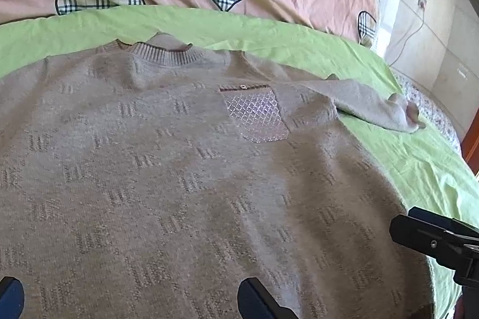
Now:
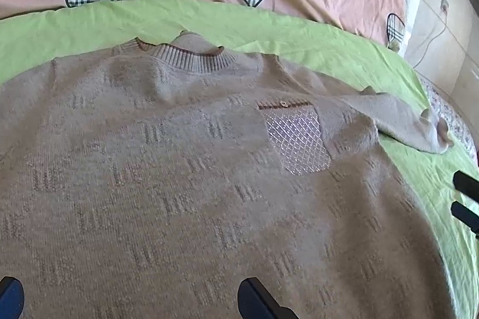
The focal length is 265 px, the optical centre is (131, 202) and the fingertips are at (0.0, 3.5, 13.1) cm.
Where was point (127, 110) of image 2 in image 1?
[107, 95]
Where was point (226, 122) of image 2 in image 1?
[190, 101]
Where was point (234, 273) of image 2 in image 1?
[195, 210]
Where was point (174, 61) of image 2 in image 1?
[148, 56]
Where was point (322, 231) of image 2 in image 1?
[278, 185]
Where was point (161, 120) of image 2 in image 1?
[134, 99]
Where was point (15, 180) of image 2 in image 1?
[14, 143]
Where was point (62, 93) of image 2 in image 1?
[53, 83]
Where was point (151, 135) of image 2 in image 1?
[126, 110]
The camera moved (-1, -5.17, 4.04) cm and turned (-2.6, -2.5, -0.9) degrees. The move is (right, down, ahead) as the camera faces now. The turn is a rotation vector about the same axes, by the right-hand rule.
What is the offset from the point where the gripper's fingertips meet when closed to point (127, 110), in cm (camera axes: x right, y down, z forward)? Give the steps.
Same point in image 1: (107, 95)
Lens distortion: too large to triangulate
Depth by eye ~ 26.1 cm
Right of the camera ~ -0.3 cm
Down from the camera ~ -9.5 cm
Offset = (right, down, depth) - fingertips = (-0.3, -9.5, 26.1) - (0.0, 3.5, 13.1) = (-0.3, -13.0, 13.0) cm
Is that point where the fingertips would close? no
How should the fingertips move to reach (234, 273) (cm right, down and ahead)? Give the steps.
Same point in image 1: (195, 210)
Lens distortion: too large to triangulate
Depth by eye ~ 17.0 cm
Right of the camera ~ 7.2 cm
Down from the camera ~ 4.9 cm
Offset = (right, down, depth) - fingertips = (7.2, 4.9, 17.0) - (0.0, 3.5, 13.1) = (7.2, 1.4, 3.9) cm
Is that point where the fingertips would close? no
